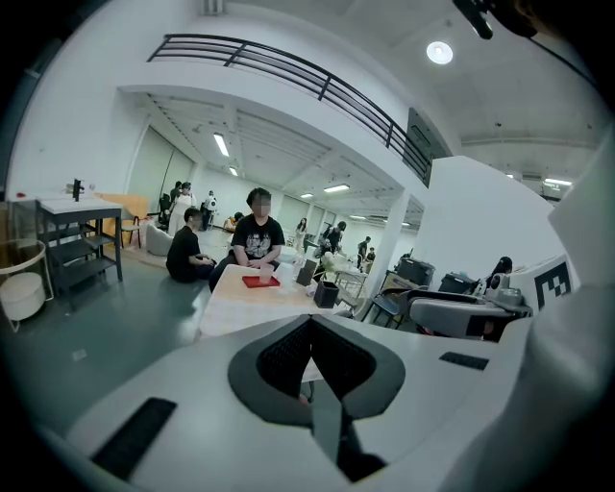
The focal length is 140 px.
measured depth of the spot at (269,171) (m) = 4.60
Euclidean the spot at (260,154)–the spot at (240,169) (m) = 1.37
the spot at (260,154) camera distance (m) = 3.52
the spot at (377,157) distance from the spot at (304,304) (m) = 2.53
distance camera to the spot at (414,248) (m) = 2.88
